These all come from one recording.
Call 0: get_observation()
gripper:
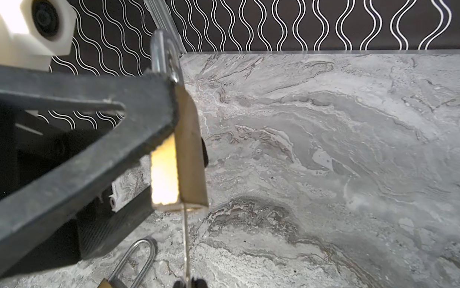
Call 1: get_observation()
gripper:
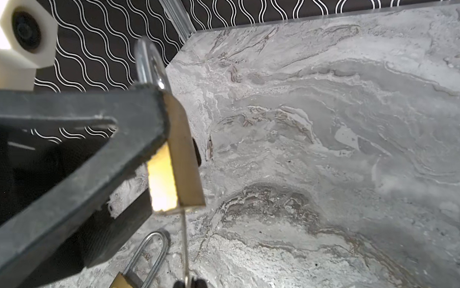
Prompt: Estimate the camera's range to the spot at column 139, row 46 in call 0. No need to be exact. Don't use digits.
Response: sixty-seven centimetres

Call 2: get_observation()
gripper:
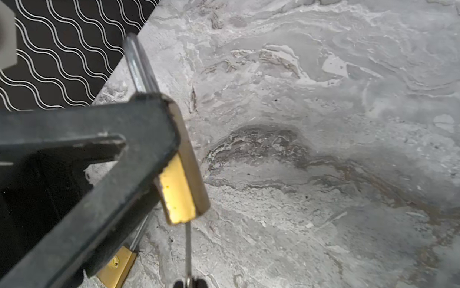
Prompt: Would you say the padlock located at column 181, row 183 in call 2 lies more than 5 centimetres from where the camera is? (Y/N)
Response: Y

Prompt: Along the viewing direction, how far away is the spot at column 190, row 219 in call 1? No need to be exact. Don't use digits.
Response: thirty-three centimetres

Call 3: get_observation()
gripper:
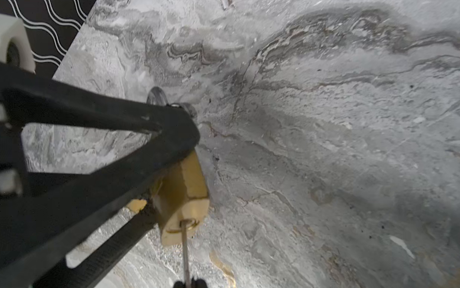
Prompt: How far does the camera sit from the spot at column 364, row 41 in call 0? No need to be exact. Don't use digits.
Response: fifty centimetres

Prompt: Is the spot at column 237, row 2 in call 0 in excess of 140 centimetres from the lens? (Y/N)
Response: N

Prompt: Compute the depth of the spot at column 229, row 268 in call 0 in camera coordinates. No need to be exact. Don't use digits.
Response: twenty-nine centimetres

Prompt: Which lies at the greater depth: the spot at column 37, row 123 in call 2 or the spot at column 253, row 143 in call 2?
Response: the spot at column 253, row 143 in call 2

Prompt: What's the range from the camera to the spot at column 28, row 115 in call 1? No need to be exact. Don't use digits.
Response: seven centimetres

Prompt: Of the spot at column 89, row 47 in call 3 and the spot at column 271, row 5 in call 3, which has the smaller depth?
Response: the spot at column 271, row 5 in call 3

